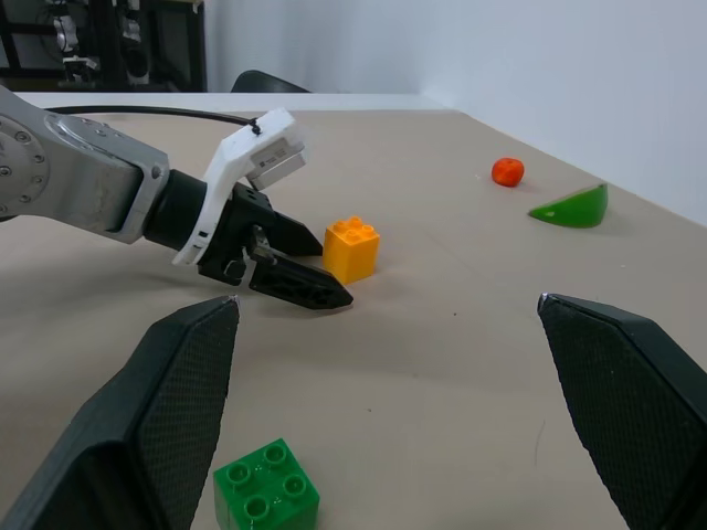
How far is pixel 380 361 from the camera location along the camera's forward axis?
10.81 inches

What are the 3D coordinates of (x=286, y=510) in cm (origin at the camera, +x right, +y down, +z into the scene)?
(-2.3, 9.0, 15.8)

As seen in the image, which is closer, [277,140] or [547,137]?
[277,140]

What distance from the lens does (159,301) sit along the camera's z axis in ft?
0.95

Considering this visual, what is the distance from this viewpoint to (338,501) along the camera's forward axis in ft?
0.65

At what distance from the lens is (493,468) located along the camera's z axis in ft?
0.72

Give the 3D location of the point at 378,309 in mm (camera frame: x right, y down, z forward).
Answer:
(21, 33, 318)

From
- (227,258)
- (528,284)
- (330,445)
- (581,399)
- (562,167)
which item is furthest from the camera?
(562,167)

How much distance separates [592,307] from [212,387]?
0.07 metres

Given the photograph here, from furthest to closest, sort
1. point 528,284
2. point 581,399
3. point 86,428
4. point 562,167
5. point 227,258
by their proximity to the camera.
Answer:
point 562,167 → point 528,284 → point 227,258 → point 581,399 → point 86,428

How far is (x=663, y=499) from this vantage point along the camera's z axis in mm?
64

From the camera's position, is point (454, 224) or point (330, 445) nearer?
point (330, 445)

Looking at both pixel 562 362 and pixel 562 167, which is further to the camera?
pixel 562 167

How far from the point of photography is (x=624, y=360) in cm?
7.2

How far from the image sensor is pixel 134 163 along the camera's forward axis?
0.24 meters

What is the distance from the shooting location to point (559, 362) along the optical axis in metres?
0.09

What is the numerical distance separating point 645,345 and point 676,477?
0.76 inches

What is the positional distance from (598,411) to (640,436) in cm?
1.1

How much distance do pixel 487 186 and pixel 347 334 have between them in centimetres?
35.5

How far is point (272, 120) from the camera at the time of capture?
259 mm

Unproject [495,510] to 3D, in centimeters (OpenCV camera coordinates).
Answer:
(6.7, 11.4, 20.1)

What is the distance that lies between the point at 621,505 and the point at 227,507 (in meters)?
0.13

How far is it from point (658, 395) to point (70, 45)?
169.8cm
